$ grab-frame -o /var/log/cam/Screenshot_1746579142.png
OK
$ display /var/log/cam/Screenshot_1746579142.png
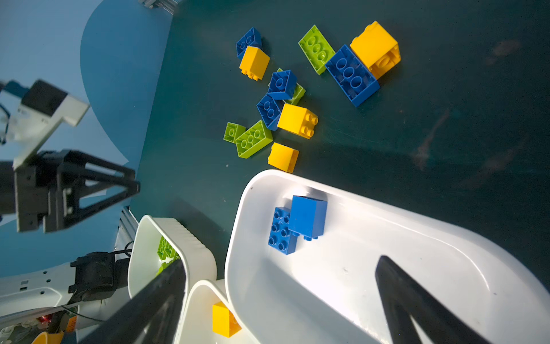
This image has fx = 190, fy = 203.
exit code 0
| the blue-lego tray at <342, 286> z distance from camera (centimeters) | 21.4 |
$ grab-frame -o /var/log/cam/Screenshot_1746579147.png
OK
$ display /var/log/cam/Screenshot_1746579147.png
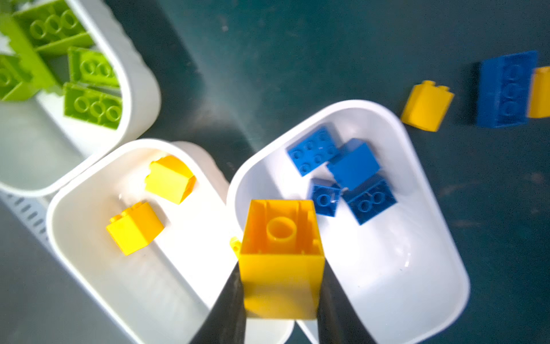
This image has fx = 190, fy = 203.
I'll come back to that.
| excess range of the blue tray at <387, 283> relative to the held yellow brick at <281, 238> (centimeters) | 17.0 |
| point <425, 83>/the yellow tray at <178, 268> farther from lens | yellow tray at <178, 268> |
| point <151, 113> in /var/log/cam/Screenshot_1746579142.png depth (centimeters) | 69.0 |
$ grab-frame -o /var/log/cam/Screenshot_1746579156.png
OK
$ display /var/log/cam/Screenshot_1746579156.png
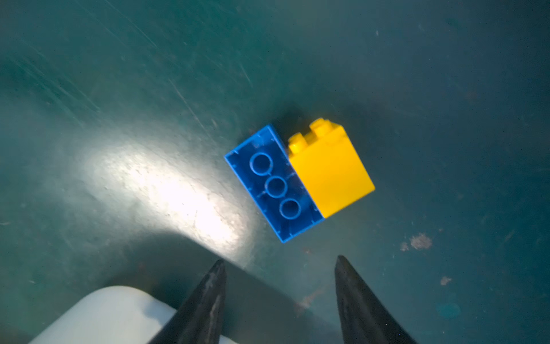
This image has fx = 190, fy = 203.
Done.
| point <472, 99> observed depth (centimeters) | 12.2 |
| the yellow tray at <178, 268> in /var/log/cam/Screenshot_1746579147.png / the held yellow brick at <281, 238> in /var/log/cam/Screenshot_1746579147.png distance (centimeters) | 24.3 |
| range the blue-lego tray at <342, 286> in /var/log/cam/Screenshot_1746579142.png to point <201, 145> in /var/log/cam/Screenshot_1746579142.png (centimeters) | 37.1 |
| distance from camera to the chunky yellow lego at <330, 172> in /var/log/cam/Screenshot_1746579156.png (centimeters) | 10.3 |
